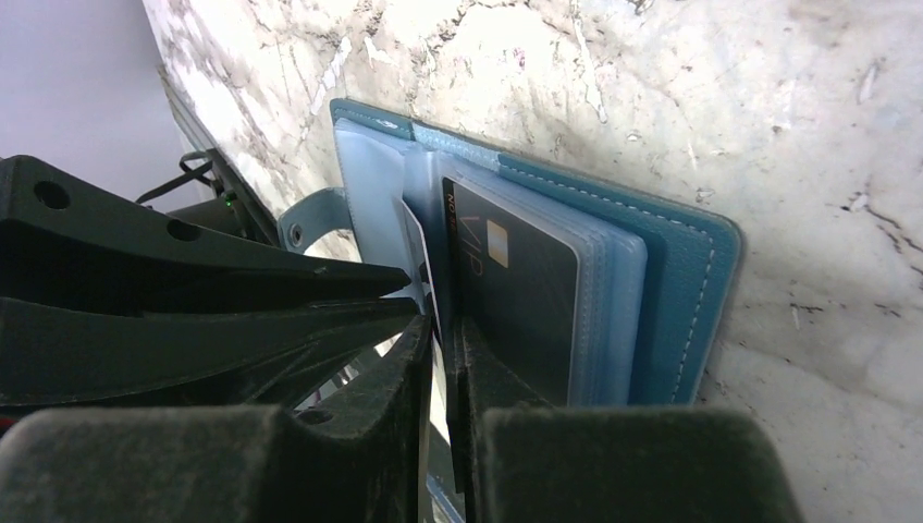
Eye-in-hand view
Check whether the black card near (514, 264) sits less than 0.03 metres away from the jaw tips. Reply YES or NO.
NO

